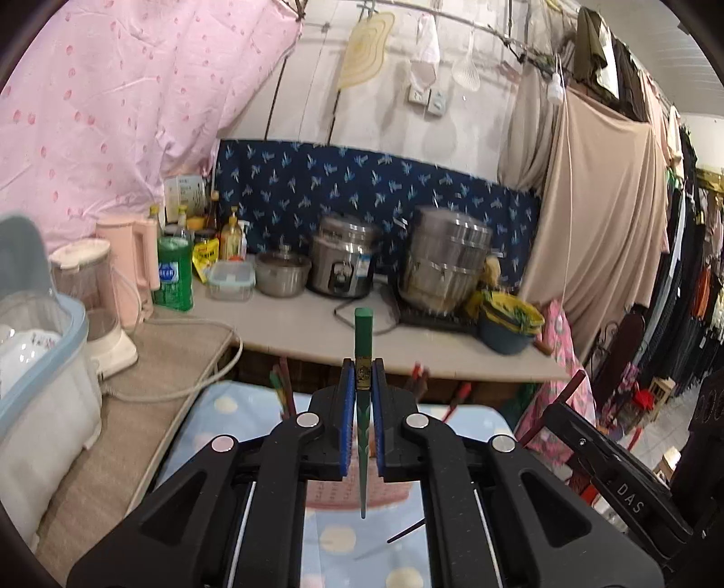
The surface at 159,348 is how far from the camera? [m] About 0.455 meters
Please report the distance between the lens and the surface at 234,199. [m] About 1.063 meters
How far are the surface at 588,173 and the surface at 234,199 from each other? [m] About 1.596 meters
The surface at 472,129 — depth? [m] About 1.067 meters
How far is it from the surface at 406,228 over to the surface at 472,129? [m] About 0.601 meters
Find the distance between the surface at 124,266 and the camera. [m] About 0.424 meters
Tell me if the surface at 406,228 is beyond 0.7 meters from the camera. Yes
